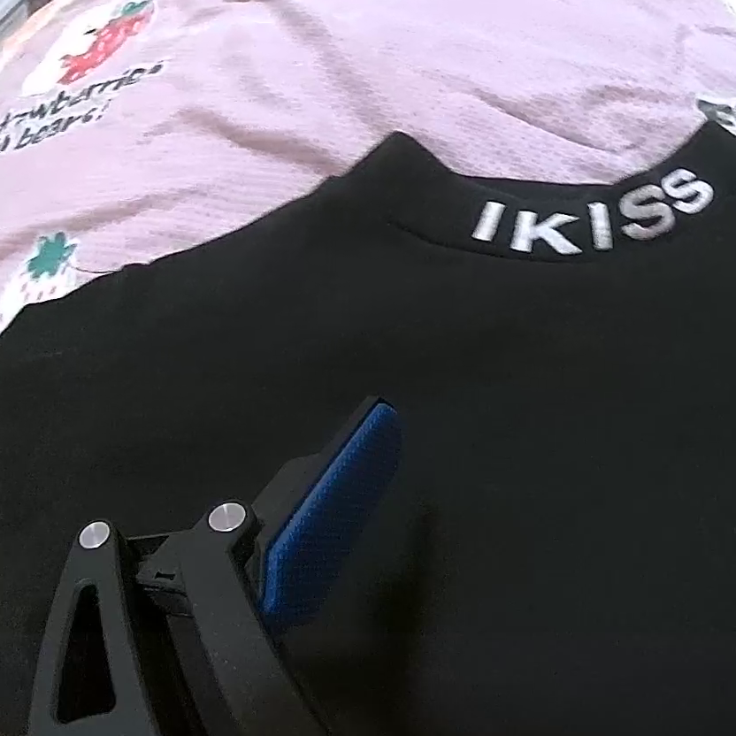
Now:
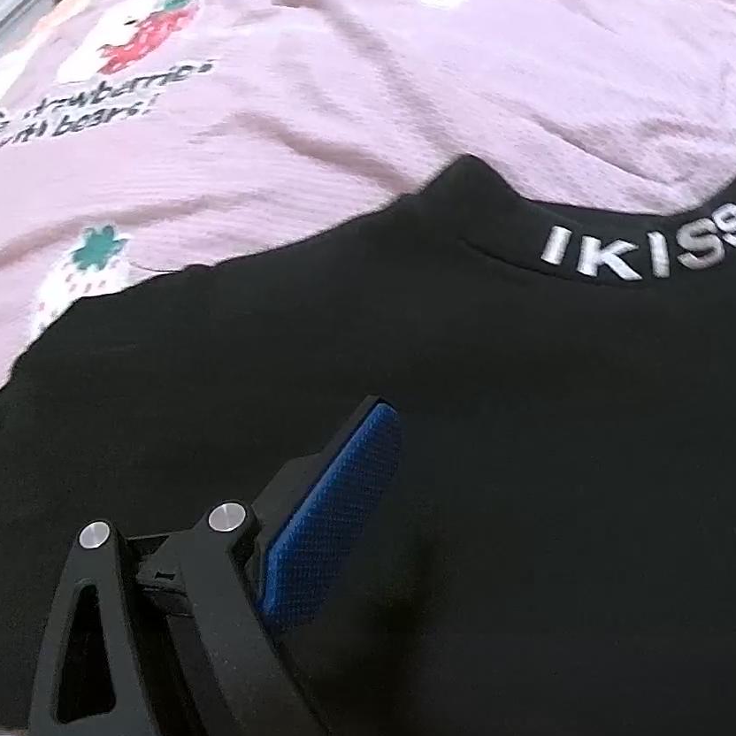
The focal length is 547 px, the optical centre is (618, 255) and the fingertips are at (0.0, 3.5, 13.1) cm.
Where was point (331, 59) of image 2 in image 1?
[273, 49]
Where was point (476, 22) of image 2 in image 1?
[422, 2]
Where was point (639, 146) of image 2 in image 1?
[585, 114]
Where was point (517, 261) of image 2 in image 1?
[446, 240]
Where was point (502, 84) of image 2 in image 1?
[445, 61]
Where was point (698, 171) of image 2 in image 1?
[650, 137]
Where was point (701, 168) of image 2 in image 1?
[653, 134]
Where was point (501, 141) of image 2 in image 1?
[439, 117]
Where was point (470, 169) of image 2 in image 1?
[399, 147]
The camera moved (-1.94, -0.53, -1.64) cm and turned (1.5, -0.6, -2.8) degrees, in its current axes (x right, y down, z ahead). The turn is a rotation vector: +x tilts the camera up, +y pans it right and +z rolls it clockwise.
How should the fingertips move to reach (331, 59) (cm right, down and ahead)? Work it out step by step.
In image 1: (273, 49)
Lens distortion: too large to triangulate
Depth by eye ≈ 26.1 cm
Right of the camera ≈ -16.1 cm
Down from the camera ≈ -11.0 cm
From the fingertips = (right, down, depth) − fingertips = (-16.1, -11.0, 26.1) − (0.0, 3.5, 13.1) = (-16.1, -14.5, 13.0) cm
Would closing now pinch that exact spot? no
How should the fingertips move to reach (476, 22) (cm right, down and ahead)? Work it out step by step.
In image 1: (422, 2)
Lens distortion: too large to triangulate
Depth by eye ≈ 30.8 cm
Right of the camera ≈ -8.8 cm
Down from the camera ≈ -14.4 cm
From the fingertips = (right, down, depth) − fingertips = (-8.8, -14.4, 30.8) − (0.0, 3.5, 13.1) = (-8.8, -17.9, 17.7) cm
Would closing now pinch that exact spot? no
